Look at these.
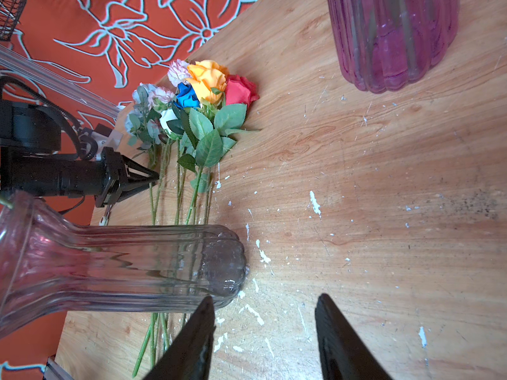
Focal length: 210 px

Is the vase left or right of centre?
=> Right.
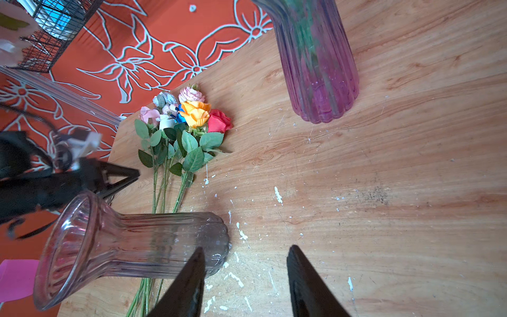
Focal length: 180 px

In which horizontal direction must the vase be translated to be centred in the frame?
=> Right.
